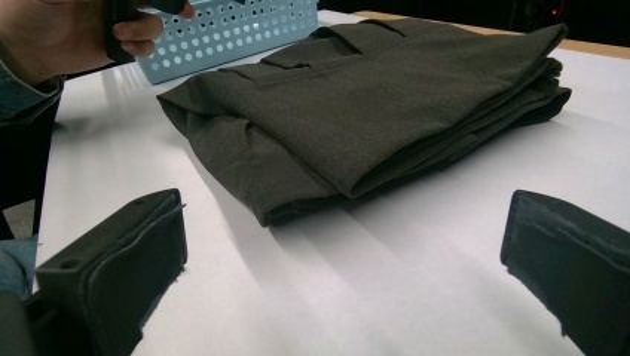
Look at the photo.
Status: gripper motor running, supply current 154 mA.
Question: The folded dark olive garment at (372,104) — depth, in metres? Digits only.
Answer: 0.206

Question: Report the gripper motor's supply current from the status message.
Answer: The supply current is 154 mA.

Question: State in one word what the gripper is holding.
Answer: Nothing

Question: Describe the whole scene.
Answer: A folded dark olive piece of fabric lies on a white surface, with a light blue perforated basket behind it. A person's hand holds a black object at the upper left, and two dark gripper jaws show at the lower left and right.

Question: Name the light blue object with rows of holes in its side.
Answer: A plastic basket

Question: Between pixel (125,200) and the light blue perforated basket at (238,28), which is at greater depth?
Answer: light blue perforated basket at (238,28)

